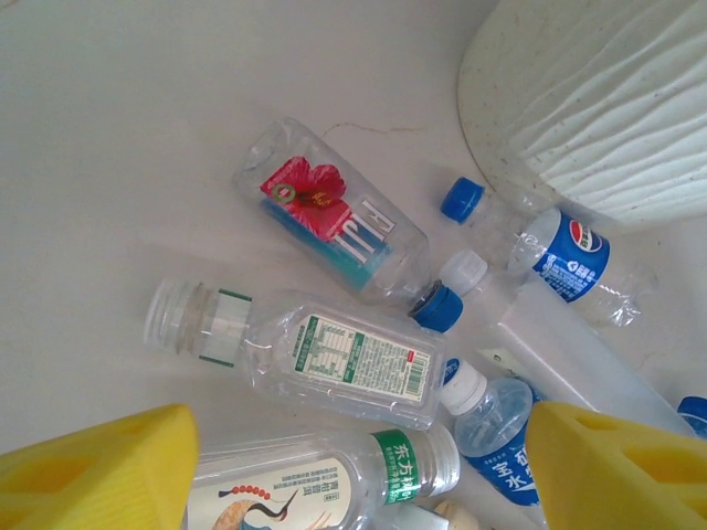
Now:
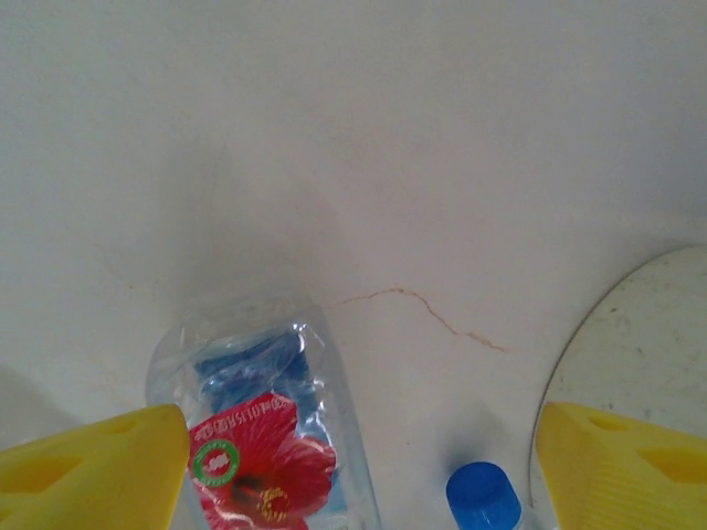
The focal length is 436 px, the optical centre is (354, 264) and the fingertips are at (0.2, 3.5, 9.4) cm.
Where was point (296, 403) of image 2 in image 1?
[303, 156]
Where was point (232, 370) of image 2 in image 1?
[267, 158]
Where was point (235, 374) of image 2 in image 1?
[270, 162]
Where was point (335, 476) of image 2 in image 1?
[342, 176]
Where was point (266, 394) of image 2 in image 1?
[288, 160]
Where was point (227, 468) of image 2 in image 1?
[290, 192]
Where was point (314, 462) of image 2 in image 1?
[328, 175]
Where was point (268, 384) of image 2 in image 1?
[286, 156]
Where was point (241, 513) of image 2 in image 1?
[308, 207]
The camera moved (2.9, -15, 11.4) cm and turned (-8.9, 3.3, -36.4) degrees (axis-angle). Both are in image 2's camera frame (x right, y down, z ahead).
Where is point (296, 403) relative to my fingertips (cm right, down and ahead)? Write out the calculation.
Match in image 1: (303, 156)
Lens distortion: small
Corrected for the turn = (303, 156) rotated by (8.9, -3.3, 36.4) degrees = (376, 67)
Parallax in y = 67 - 403 = -336 px
Pixels from centre = 67 - 264 = -197 px
Depth = (focal length * move down - pixels from centre * move ahead) / parallax = (436 * (-15) - (-197) * 11.4) / (-336) = (-6540 - (-2245.8)) / (-336) = -4294.2 / (-336) = 12.8 cm
Right of the camera = (x - centre x) * depth / focal length = (296 - 354) * 12.8 / 436 = -1.7 cm
Down from the camera = (y - centre y) * depth / focal length = (403 - 264) * 12.8 / 436 = 4.1 cm
Offset = (right, down, depth) - fingertips = (-1.7, 4.1, 12.8) - (0.2, 3.5, 9.4) = (-1.9, 0.6, 3.4) cm
Between the fingers? no
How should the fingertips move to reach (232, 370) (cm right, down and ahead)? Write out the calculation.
Match in image 1: (267, 158)
Lens distortion: small
Corrected for the turn = (267, 158) rotated by (8.9, -3.3, 36.4) degrees = (344, 44)
Parallax in y = 44 - 370 = -326 px
Pixels from centre = 44 - 264 = -220 px
Depth = (focal length * move down - pixels from centre * move ahead) / parallax = (436 * (-15) - (-220) * 11.4) / (-326) = (-6540 - (-2508)) / (-326) = -4032 / (-326) = 12.4 cm
Right of the camera = (x - centre x) * depth / focal length = (232 - 354) * 12.4 / 436 = -3.5 cm
Down from the camera = (y - centre y) * depth / focal length = (370 - 264) * 12.4 / 436 = 3.0 cm
Offset = (right, down, depth) - fingertips = (-3.5, 3.0, 12.4) - (0.2, 3.5, 9.4) = (-3.7, -0.5, 3.0) cm
Between the fingers? no
